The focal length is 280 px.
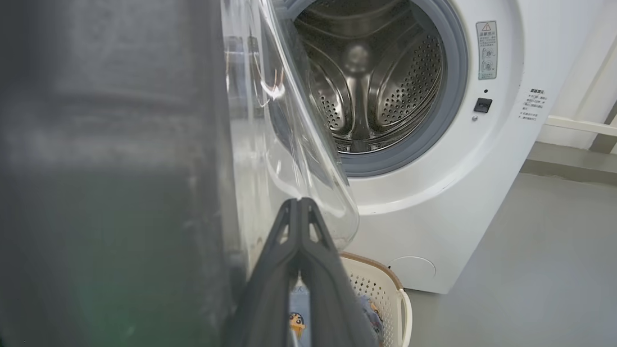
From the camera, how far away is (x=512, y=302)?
0.650 metres

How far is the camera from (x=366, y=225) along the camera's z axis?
1.843 ft

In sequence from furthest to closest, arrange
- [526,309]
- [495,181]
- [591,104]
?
[591,104] > [526,309] > [495,181]

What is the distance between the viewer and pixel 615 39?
0.955 meters

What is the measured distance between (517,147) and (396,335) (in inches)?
14.11

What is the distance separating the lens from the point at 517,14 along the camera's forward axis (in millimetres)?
343

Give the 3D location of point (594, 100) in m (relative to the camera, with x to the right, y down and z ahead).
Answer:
(1.174, -0.297, 1.094)

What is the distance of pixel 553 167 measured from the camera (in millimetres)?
1140

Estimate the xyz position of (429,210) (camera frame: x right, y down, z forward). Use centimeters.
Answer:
(22.2, 6.8, 52.0)

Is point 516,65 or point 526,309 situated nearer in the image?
point 516,65

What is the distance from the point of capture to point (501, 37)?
0.364 metres

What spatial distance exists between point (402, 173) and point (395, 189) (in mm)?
35

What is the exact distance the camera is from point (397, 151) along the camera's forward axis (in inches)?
19.35

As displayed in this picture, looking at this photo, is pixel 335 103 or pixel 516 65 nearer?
pixel 516 65

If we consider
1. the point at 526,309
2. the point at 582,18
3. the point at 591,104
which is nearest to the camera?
the point at 582,18

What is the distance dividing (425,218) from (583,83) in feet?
3.661

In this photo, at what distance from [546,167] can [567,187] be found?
107 millimetres

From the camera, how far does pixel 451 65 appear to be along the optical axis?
1.297 ft

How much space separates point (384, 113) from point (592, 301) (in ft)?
2.226

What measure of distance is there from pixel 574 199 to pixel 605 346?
65.7 cm

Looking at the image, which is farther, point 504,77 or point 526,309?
point 526,309

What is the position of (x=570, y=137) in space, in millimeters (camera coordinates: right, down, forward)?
(1208, -166, 1252)

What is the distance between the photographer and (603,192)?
1080 mm
